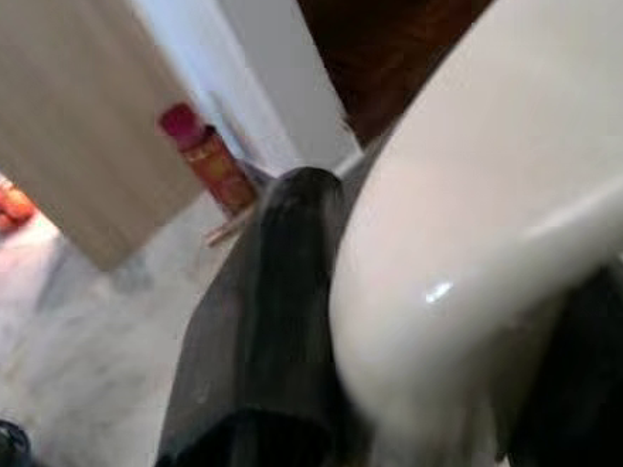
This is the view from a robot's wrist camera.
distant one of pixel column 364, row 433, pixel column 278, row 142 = Pixel column 278, row 142.
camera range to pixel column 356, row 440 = 0.064 meters.
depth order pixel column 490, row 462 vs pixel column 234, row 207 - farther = Pixel column 234, row 207.
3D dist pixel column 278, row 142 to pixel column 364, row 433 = 1.102 meters.
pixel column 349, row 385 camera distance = 0.062 meters.
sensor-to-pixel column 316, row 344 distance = 0.062 meters.
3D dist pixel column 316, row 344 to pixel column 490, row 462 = 0.028 meters.
